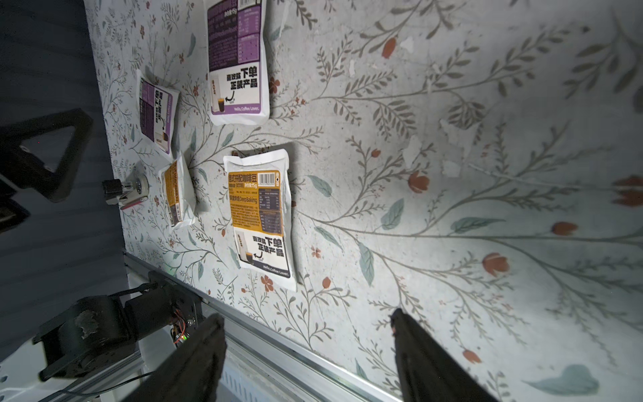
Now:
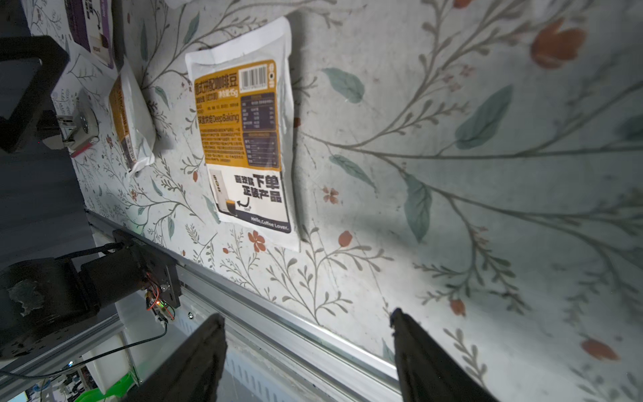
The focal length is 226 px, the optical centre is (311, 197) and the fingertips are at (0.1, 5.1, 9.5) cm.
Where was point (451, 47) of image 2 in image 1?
[372, 175]
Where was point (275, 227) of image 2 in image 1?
[280, 273]
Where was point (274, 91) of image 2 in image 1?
[279, 188]
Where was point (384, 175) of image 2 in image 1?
[346, 241]
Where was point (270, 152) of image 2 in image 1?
[276, 224]
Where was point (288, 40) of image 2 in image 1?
[287, 161]
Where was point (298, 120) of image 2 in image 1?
[294, 202]
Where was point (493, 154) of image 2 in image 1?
[400, 234]
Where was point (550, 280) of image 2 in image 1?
[440, 311]
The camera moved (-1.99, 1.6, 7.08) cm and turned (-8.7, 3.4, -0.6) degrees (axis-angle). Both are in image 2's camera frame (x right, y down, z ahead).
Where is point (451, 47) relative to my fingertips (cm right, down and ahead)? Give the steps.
Match in image 1: (372, 175)
Lens distortion: small, but non-square pixels can throw off triangulation
Depth: about 8.8 cm
Right of the camera: about 5.5 cm
Down from the camera: about -5.4 cm
From the fingertips = (right, down, depth) - fingertips = (5.5, -5.4, 8.8) - (0.1, 5.1, 9.5) = (5.4, -10.5, -0.7) cm
Between the fingers? no
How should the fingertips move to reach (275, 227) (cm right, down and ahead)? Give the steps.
Match in image 1: (280, 273)
Lens distortion: small, but non-square pixels can throw off triangulation
Depth: about 15.3 cm
Right of the camera = (x - centre x) * depth / focal length = (275 - 311) * 15.3 / 226 = -2.4 cm
Down from the camera = (y - centre y) * depth / focal length = (227 - 197) * 15.3 / 226 = 2.0 cm
From the fingertips = (right, down, depth) - fingertips = (-2.4, 2.0, 15.3) - (0.1, 5.1, 9.5) = (-2.5, -3.1, 5.8) cm
Between the fingers? no
